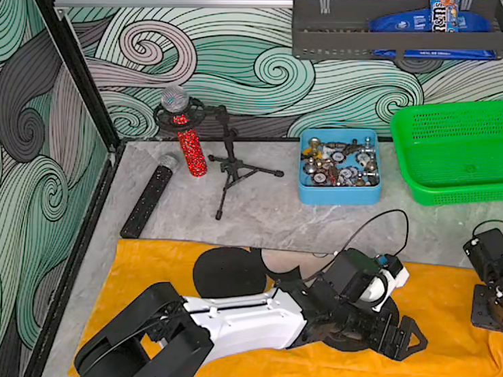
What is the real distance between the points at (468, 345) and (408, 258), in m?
0.21
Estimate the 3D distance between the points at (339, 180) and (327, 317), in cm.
50.6
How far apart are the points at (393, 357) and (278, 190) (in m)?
0.52
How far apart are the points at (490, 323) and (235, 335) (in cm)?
45.4
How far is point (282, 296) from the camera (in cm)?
64.3
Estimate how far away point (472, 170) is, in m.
1.17
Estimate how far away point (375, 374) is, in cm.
85.9
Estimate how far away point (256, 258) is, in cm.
99.4
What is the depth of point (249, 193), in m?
1.14
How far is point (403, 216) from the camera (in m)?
0.74
